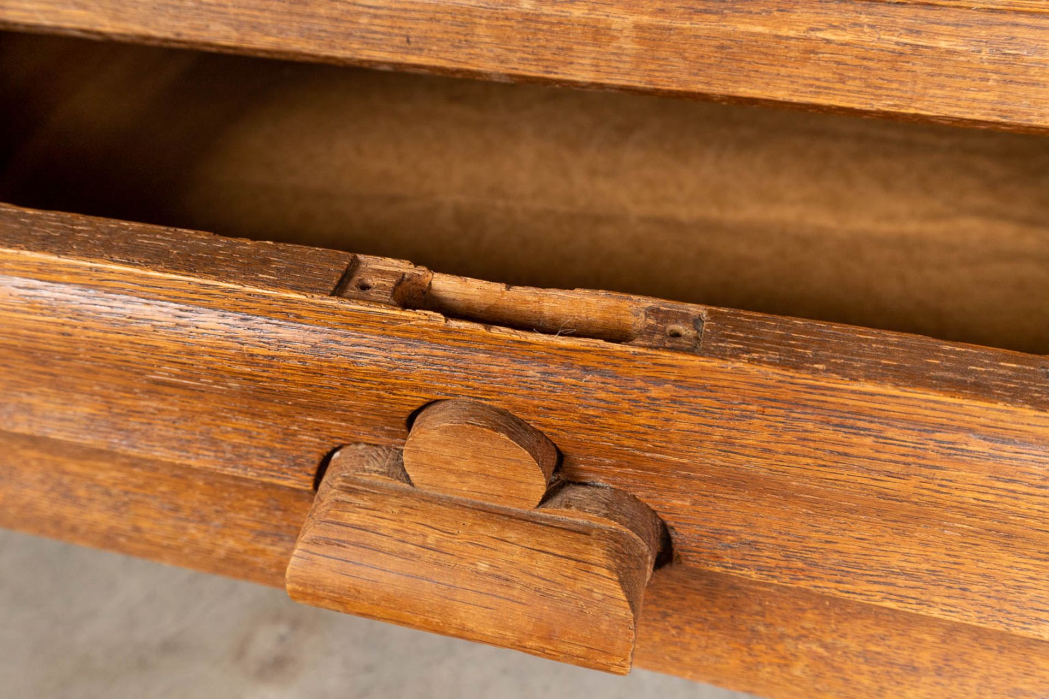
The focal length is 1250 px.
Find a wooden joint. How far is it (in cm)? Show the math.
Position in the image: (481, 542)
Edges: (314, 504), (647, 580)
Span in pixels = √((647 − 314)² + (580 − 504)²) = 342 px
Physical span ≈ 9.1 cm
Distance = focal length × physical span / span in pixels = 1250 × 9.1 / 342 = 33.3 cm
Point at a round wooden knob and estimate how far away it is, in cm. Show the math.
Position in the image: (478, 454)
Edges: (408, 437), (553, 472)
Span in pixels = √((553 − 408)² + (472 − 437)²) = 149 px
Physical span ≈ 3.9 cm
Distance = focal length × physical span / span in pixels = 1250 × 3.9 / 149 = 32.7 cm
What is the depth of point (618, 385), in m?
0.307
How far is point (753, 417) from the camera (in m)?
0.303
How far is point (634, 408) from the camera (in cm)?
31.0
